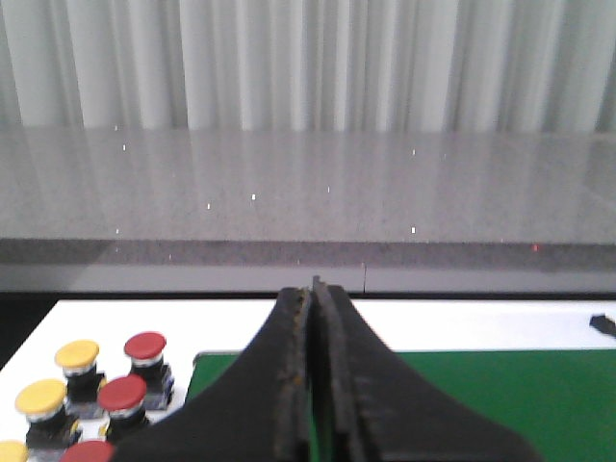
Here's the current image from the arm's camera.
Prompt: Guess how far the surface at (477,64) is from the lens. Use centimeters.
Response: Roughly 112.2 cm.

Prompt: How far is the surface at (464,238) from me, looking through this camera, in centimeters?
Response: Roughly 60.8 cm from the viewpoint.

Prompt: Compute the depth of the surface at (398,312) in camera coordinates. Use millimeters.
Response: Close to 620 mm.

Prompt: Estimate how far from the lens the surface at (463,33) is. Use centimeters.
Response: 109.7 cm.

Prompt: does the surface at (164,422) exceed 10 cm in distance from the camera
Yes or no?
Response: no

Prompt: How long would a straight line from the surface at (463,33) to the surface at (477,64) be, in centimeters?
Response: My estimate is 8.0 cm.

